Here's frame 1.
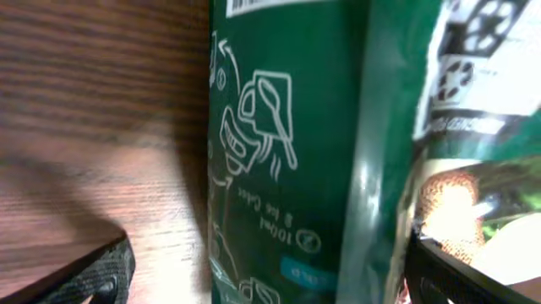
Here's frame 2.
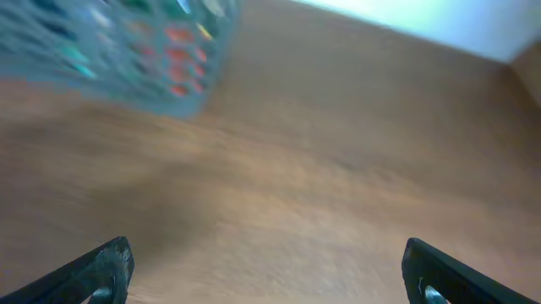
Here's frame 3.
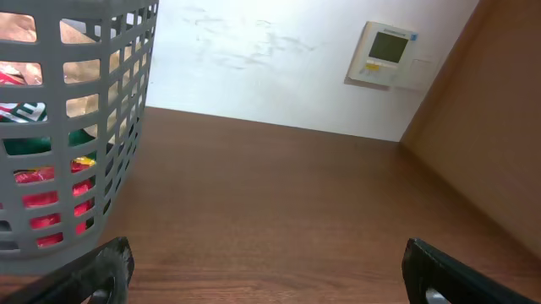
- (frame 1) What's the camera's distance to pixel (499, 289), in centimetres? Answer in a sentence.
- The estimated depth of pixel (499, 289) from the camera is 6.1 centimetres.
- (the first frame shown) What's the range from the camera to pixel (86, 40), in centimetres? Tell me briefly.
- The camera is separated from pixel (86, 40) by 7.3 centimetres.
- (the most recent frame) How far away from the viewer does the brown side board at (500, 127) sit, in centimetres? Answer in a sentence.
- The image puts the brown side board at (500, 127) at a depth of 53.5 centimetres.
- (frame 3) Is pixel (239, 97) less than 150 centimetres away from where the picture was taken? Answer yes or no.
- Yes
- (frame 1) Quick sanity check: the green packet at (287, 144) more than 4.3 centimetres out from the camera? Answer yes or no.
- Yes
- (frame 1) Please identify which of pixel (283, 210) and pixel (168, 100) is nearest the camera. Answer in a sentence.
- Of pixel (283, 210) and pixel (168, 100), nearest the camera position is pixel (283, 210).
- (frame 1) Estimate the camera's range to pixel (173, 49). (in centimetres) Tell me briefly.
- The camera is separated from pixel (173, 49) by 8.2 centimetres.
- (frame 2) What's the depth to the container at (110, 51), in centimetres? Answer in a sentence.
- Looking through the camera, the container at (110, 51) is about 24.8 centimetres away.
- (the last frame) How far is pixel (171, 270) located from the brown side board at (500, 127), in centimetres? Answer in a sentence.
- Pixel (171, 270) and the brown side board at (500, 127) are 63.6 centimetres apart.
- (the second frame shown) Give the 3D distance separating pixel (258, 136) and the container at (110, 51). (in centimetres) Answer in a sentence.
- Taking depth into account, pixel (258, 136) and the container at (110, 51) are 17.6 centimetres apart.
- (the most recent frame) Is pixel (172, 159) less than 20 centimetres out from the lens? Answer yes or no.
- No
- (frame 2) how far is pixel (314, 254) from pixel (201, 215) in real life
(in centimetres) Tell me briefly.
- The 3D distance between pixel (201, 215) and pixel (314, 254) comes to 11.7 centimetres.
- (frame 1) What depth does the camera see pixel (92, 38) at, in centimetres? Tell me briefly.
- The depth of pixel (92, 38) is 7.3 centimetres.
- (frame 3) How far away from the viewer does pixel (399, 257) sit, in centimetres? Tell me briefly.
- Measured from the camera, pixel (399, 257) is 35.9 centimetres away.
